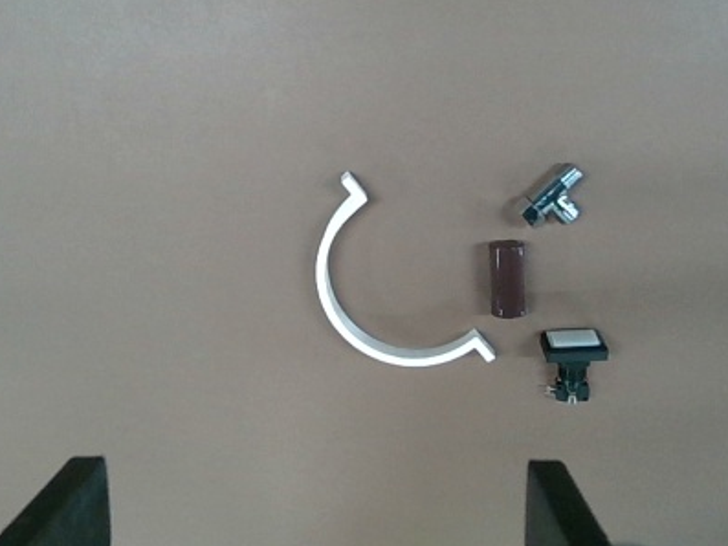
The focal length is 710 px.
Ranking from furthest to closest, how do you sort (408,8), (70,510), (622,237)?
(622,237) → (408,8) → (70,510)

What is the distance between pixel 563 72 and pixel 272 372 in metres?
0.360

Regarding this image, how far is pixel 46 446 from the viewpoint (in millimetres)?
683

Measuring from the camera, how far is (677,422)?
63.7cm

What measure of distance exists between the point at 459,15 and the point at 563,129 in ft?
0.411

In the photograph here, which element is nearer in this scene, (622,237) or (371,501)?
(622,237)

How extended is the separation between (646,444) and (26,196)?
593 mm

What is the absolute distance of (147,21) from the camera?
57.3 centimetres

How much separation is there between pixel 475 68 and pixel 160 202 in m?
0.290

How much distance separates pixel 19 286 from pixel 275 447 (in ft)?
0.906

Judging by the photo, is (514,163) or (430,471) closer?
(514,163)

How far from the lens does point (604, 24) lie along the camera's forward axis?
0.552m

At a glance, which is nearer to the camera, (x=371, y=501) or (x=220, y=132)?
(x=220, y=132)

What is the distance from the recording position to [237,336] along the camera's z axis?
64.1cm

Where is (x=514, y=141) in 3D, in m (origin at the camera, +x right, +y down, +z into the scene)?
(0.124, -0.108, 0.581)

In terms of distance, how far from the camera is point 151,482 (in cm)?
68.6

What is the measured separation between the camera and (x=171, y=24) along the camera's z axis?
0.573 m

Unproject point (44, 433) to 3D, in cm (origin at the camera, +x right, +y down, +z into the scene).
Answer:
(-30.3, 15.2, 68.0)

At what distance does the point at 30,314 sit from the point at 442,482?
409mm

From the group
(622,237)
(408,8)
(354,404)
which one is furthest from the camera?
(354,404)

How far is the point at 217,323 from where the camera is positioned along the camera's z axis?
63.9 centimetres

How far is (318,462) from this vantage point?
66.9cm

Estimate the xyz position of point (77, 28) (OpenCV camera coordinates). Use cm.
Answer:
(-23.9, -20.4, 57.8)
